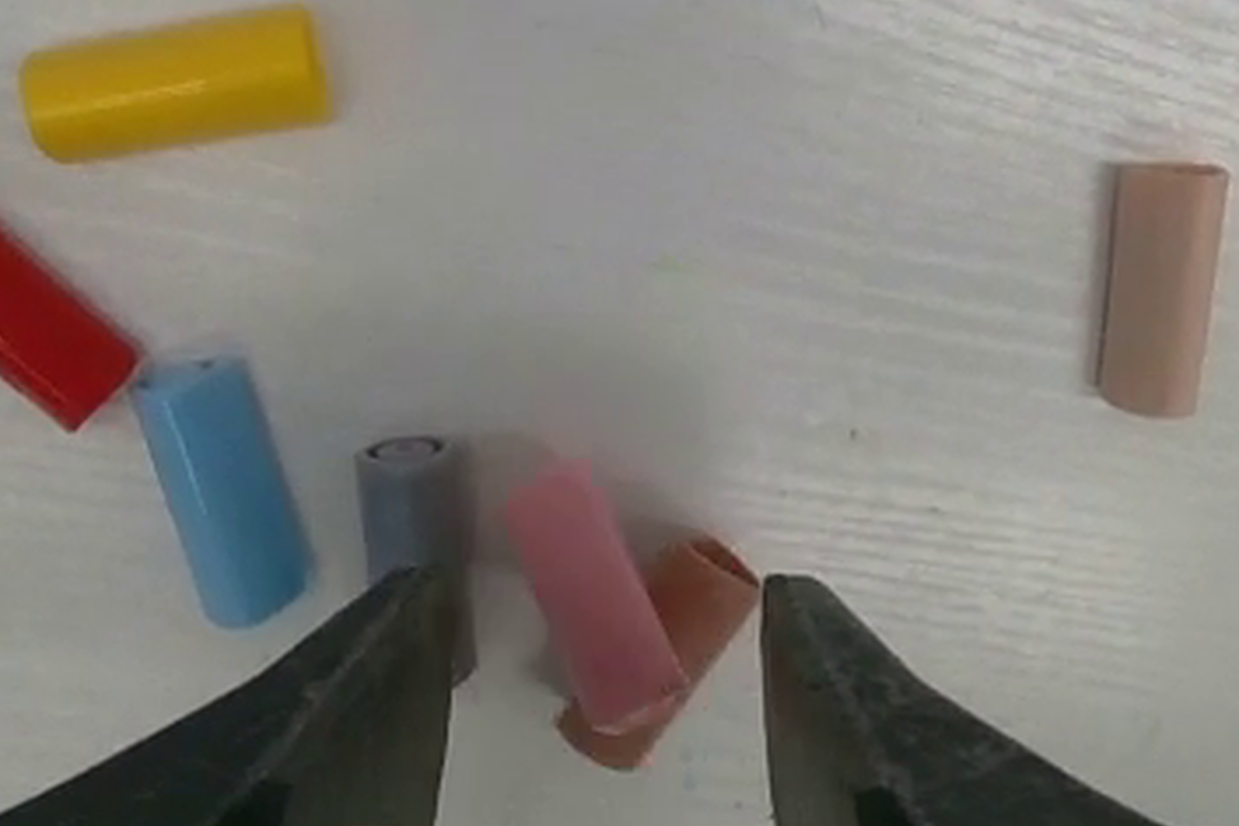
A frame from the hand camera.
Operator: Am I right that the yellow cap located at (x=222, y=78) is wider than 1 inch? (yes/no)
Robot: no
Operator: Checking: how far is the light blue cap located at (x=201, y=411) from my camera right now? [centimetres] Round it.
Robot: Somewhere near 16 centimetres.
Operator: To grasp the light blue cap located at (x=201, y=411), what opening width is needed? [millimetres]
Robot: Around 14 millimetres across.
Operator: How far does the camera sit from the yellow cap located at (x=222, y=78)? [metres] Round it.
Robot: Maybe 0.15 metres.
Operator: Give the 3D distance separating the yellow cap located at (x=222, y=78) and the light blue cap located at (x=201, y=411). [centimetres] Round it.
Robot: Around 4 centimetres.
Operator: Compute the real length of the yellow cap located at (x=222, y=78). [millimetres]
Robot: Approximately 31 millimetres.
